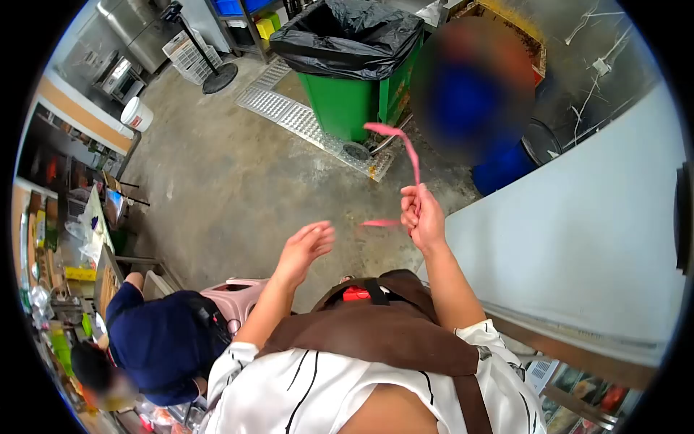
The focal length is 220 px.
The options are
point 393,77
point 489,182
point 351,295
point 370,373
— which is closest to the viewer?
point 370,373

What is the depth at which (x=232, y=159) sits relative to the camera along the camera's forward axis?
1464mm

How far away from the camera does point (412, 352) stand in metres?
0.203

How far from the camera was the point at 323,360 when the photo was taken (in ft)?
0.663

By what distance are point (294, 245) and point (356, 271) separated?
1009 millimetres

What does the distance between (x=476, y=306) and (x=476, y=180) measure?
136.2cm

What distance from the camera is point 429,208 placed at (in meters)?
0.373

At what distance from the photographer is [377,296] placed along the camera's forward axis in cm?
44.3

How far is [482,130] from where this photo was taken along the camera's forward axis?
1205 mm

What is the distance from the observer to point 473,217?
873mm

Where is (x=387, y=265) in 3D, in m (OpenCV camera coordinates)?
(0.224, 0.299, 1.386)

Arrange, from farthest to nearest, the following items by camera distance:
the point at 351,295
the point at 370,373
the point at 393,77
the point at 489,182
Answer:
the point at 489,182 > the point at 393,77 > the point at 351,295 > the point at 370,373

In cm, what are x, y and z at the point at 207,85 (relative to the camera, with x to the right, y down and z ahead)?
(-148.5, -137.3, 164.3)

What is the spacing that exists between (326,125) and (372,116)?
19.10 inches

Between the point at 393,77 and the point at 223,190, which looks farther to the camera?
the point at 223,190

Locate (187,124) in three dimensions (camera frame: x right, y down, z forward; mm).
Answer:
(-1588, -914, 1588)

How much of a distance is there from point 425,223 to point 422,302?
0.877 feet

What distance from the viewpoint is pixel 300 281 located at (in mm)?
385

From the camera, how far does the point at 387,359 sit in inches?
7.78

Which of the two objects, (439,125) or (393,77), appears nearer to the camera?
(393,77)

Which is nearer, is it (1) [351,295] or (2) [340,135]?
(1) [351,295]

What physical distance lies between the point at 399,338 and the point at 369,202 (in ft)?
4.086

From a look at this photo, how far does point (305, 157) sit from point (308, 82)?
601 mm
